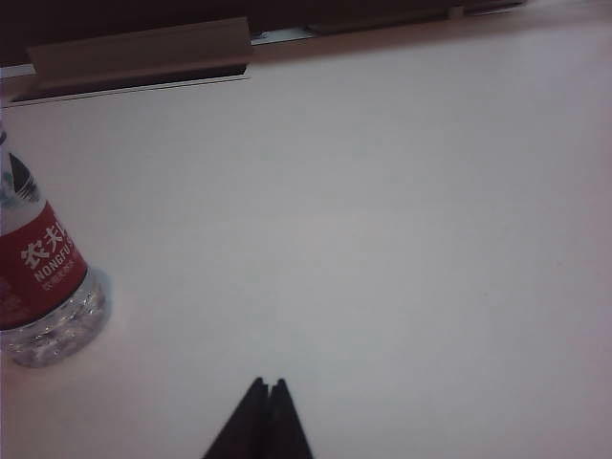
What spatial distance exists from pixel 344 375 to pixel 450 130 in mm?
279

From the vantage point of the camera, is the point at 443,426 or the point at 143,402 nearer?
the point at 443,426

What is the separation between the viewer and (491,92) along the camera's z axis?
471mm

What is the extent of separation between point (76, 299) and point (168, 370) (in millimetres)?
66

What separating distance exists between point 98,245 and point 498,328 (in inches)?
11.81

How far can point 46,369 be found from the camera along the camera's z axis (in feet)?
0.858

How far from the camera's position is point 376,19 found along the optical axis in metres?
0.693

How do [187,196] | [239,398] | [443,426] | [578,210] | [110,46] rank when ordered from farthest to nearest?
1. [110,46]
2. [187,196]
3. [578,210]
4. [239,398]
5. [443,426]

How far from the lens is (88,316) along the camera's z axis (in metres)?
0.262

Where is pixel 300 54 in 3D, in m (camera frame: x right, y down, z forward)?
(-0.016, -0.261, 0.657)

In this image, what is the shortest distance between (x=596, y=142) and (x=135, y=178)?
1.377 ft

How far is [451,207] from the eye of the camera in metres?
0.328

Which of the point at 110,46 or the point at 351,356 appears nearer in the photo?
the point at 351,356

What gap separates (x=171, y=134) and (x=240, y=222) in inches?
8.26

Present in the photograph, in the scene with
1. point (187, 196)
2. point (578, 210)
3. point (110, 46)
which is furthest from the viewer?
point (110, 46)

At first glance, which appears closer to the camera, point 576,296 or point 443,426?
point 443,426

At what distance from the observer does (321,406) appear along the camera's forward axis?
21.9cm

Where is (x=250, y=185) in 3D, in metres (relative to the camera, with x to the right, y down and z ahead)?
(-0.055, -0.039, 0.392)

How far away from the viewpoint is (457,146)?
15.52 inches

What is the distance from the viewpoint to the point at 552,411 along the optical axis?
20.2cm

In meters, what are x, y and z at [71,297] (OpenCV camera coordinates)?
(-0.133, 0.039, 0.242)

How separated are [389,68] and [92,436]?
20.12 inches

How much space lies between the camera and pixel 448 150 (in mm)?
390
